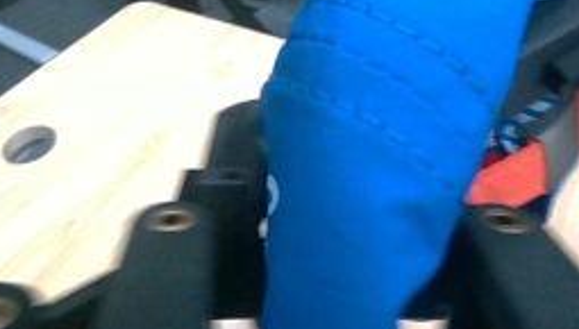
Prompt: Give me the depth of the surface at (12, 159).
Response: About 436 mm

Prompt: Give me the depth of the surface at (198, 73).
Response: About 511 mm

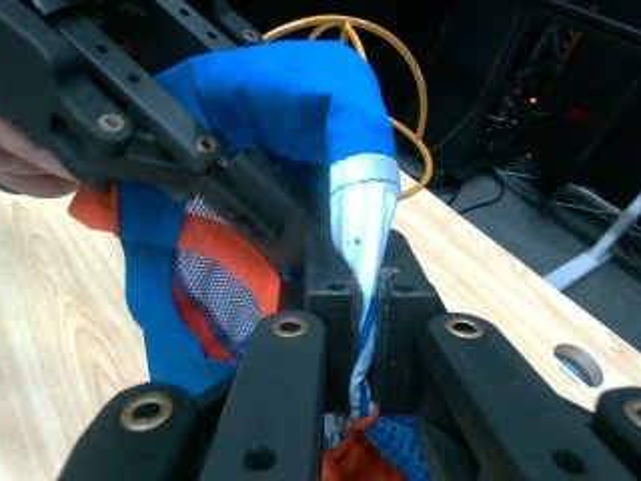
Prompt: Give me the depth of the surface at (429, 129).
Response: About 1680 mm

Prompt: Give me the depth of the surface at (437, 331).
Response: About 70 mm

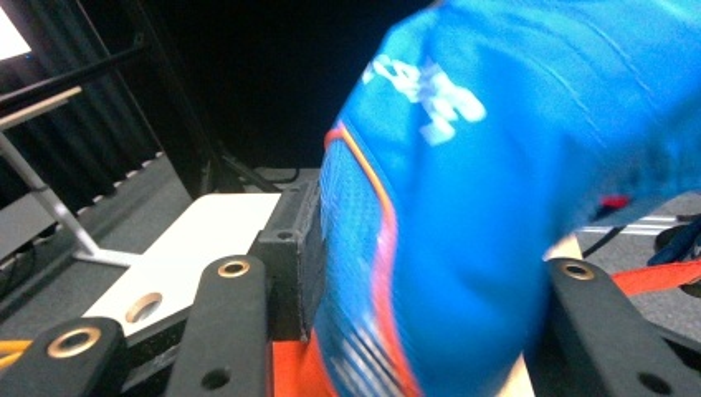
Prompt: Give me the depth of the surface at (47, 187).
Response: About 1441 mm

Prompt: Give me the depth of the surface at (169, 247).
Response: About 563 mm

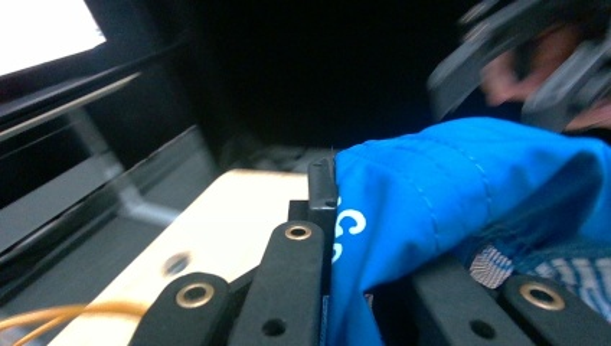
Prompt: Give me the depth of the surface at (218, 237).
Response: About 523 mm

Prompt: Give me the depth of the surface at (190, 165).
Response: About 2122 mm

